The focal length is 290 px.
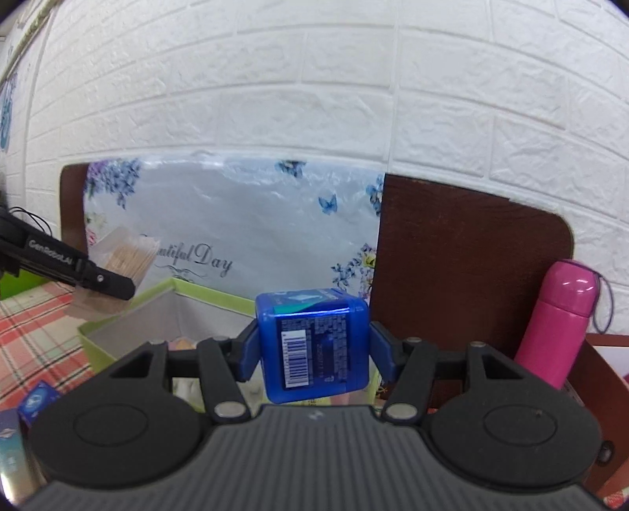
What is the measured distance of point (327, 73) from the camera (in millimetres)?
266

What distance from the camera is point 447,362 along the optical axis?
0.084 metres

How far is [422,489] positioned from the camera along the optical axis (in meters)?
0.034

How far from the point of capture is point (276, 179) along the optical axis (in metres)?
0.286

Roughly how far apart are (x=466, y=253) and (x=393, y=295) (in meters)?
0.082

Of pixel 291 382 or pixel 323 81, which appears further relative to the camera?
pixel 323 81

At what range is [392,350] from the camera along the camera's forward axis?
99 millimetres

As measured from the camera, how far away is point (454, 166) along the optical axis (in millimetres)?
254

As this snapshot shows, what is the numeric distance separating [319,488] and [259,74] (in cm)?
35.6

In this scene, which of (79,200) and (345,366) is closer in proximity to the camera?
(345,366)

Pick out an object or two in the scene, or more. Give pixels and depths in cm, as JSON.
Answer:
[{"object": "blue container", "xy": [313, 346], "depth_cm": 12.1}]

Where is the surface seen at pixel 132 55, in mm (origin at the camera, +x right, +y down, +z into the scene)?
(-304, -331, 330)

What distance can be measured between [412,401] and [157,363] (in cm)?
7.0

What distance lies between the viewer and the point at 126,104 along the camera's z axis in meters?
0.352

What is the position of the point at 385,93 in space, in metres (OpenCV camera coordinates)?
(0.070, -0.161, 0.256)

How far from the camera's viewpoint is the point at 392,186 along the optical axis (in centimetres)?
25.8

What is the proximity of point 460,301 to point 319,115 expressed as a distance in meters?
0.236

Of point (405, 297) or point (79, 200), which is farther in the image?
point (79, 200)
